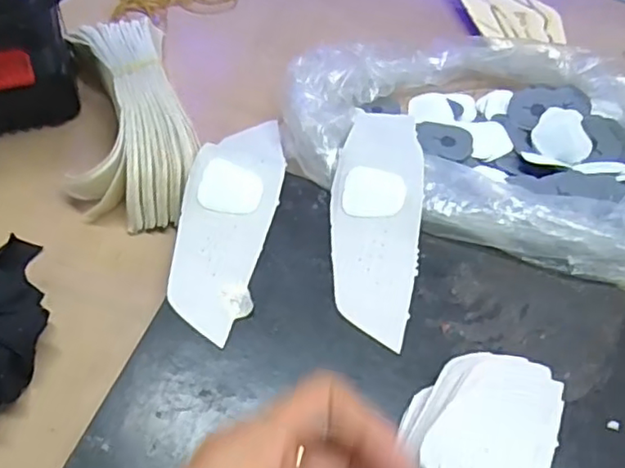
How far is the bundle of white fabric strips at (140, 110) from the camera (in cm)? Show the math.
Edges: (137, 18), (134, 234)
True span ≈ 15.3 cm
Span in the image = √((137 − 134)² + (234 − 18)²) = 216 px
Focal length ≈ 630 px
Depth = focal length × true span ÷ span in the image = 630 × 15.3 ÷ 216 = 44.6 cm
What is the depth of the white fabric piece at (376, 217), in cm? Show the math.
Edges: (400, 114), (383, 345)
True span ≈ 14.9 cm
Span in the image = √((400 − 383)² + (345 − 114)²) = 232 px
Depth = focal length × true span ÷ span in the image = 630 × 14.9 ÷ 232 = 40.5 cm
